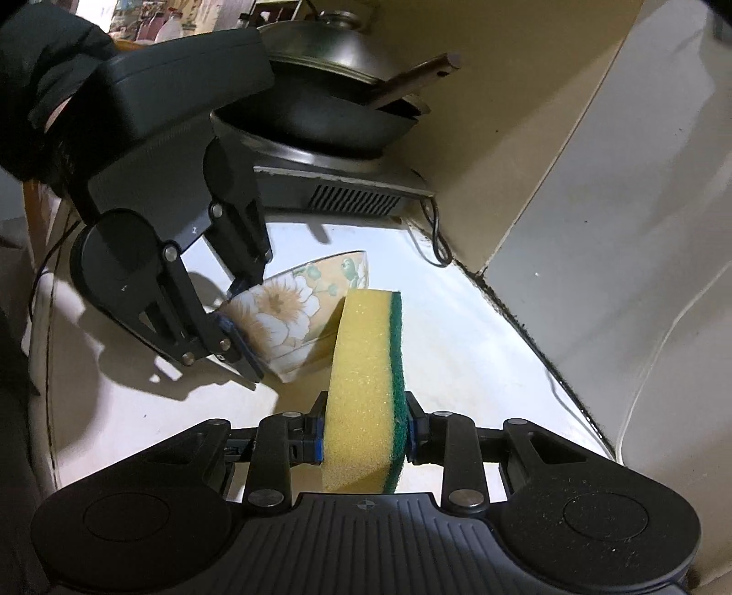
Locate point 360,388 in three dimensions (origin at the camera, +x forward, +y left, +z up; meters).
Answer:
(0.126, 0.003, -0.026)

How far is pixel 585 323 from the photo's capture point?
36.8 centimetres

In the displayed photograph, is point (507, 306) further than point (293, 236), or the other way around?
point (507, 306)

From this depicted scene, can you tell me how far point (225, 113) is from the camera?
32.8cm

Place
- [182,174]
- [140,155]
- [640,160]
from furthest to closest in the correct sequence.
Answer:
[640,160] → [182,174] → [140,155]

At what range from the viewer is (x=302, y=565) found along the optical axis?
1.55 inches

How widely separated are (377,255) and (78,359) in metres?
0.354

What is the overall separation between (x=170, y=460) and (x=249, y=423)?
0.153 meters

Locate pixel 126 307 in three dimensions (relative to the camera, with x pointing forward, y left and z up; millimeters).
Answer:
(120, 103, 4)

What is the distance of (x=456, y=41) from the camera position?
0.409m

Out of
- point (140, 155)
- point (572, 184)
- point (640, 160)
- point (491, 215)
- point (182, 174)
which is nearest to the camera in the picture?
point (140, 155)

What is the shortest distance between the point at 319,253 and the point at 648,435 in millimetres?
468

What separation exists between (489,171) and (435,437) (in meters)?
0.442

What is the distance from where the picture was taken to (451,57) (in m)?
0.201

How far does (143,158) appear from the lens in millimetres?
112

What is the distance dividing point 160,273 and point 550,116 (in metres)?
0.463

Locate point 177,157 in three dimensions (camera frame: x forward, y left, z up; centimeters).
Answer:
(13.1, 9.0, 7.6)

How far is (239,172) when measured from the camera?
177 millimetres

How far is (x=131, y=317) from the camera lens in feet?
0.403

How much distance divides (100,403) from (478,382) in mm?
335

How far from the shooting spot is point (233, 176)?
17.4 centimetres

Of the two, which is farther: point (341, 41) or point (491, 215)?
point (491, 215)

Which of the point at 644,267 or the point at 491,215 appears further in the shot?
the point at 491,215
